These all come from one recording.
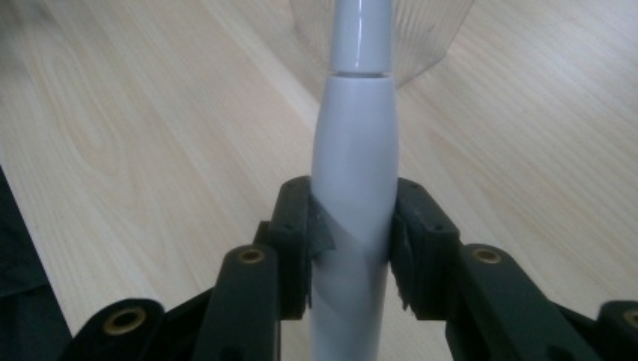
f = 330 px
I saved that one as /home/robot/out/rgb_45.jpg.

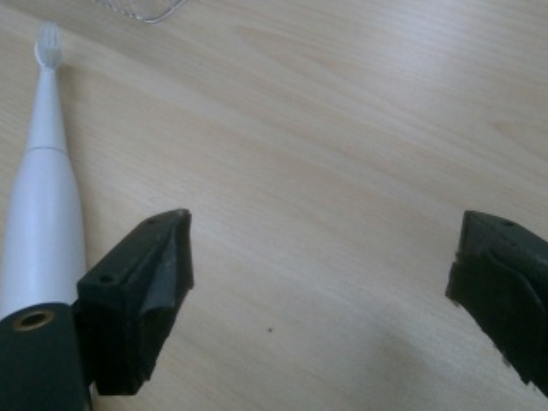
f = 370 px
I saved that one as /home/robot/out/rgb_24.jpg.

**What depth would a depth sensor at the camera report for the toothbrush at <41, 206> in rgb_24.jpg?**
15 centimeters

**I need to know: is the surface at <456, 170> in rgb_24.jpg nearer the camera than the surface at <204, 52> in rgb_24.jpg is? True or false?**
true

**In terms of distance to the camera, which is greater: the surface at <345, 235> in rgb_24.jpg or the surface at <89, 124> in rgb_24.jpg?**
the surface at <89, 124> in rgb_24.jpg

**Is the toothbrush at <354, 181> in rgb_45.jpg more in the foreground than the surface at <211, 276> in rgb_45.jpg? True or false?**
true

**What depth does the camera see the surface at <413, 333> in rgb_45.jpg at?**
18 centimeters

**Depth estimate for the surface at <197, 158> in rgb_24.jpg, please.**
17 centimeters

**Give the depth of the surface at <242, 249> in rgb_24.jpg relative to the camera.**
15 centimeters

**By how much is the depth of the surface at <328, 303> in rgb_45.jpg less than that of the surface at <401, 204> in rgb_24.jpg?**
6 centimeters

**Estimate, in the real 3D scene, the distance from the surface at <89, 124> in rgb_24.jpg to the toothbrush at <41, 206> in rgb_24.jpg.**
5 centimeters

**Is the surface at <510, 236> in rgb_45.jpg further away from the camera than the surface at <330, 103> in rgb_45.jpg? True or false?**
true

